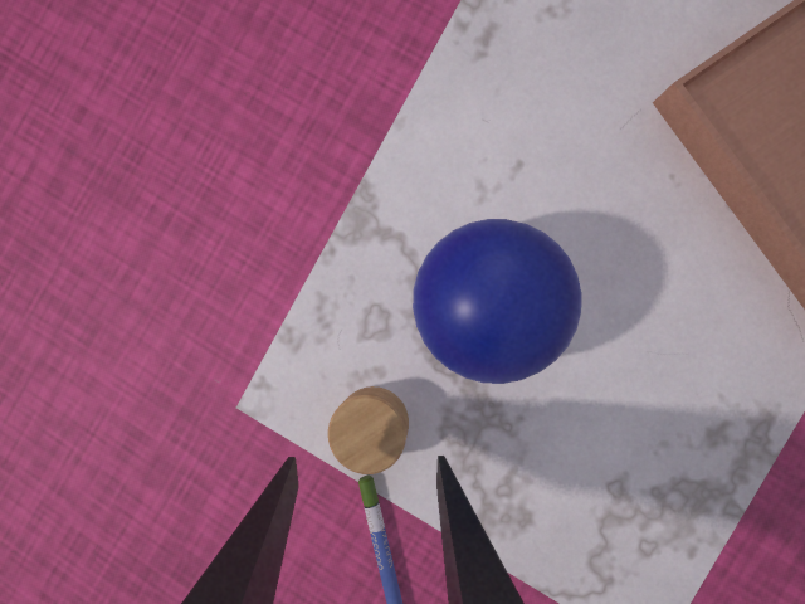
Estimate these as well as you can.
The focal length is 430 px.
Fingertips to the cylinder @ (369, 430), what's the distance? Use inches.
Roughly 1.2 in.
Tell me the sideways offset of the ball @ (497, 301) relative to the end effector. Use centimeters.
Right 4.5 cm.
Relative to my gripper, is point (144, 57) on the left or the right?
Left.
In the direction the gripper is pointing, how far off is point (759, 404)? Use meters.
Roughly 0.037 m.
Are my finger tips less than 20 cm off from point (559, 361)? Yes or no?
Yes.
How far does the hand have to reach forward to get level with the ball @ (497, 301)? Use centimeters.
Roughly 0.7 cm.
